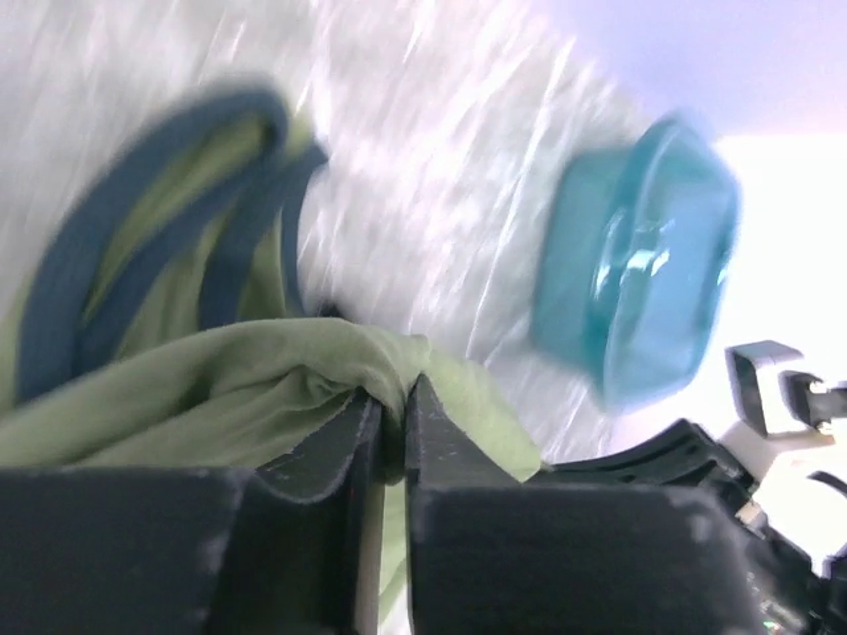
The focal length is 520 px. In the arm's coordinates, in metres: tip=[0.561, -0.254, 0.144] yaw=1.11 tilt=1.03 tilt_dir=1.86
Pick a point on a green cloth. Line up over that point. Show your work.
Green cloth: at (228, 396)
Going straight down, the gripper lands at: (196, 315)
Gap right in the image ≈ -0.028 m, ignoring height (the point only appears right of the landing spot because of the viewpoint)
Gap up in the image ≈ -0.009 m
Image right, in the arm's axes = (cos(yaw), sin(yaw)) = (cos(1.11), sin(1.11)) = (0.445, 0.896)
Image up, in the arm's axes = (-sin(yaw), cos(yaw)) = (-0.896, 0.445)
Move = gap right × image right + gap up × image up = -0.028 × (0.445, 0.896) + (-0.009) × (-0.896, 0.445) = (-0.004, -0.029) m
New position = tip + move = (0.561, -0.254) + (-0.004, -0.029) = (0.557, -0.283) m
Length of the move = √((-0.004)² + (-0.029)²) = 0.029 m
Lined up to begin with (within 0.02 m)? 0.029 ≥ 0.02, so no
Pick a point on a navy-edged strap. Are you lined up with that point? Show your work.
Navy-edged strap: at (62, 278)
Going straight down, the gripper lands at: (196, 315)
Gap right in the image ≈ -0.048 m
Gap up in the image ≈ 0.022 m
Image right, in the arm's axes = (cos(yaw), sin(yaw)) = (cos(1.11), sin(1.11)) = (0.445, 0.896)
Image up, in the arm's axes = (-sin(yaw), cos(yaw)) = (-0.896, 0.445)
Move = gap right × image right + gap up × image up = -0.048 × (0.445, 0.896) + 0.022 × (-0.896, 0.445) = (-0.041, -0.033) m
New position = tip + move = (0.561, -0.254) + (-0.041, -0.033) = (0.520, -0.287) m
Length of the move = √((-0.041)² + (-0.033)²) = 0.053 m
Lined up (within 0.02 m)? 0.053 ≥ 0.02, so no
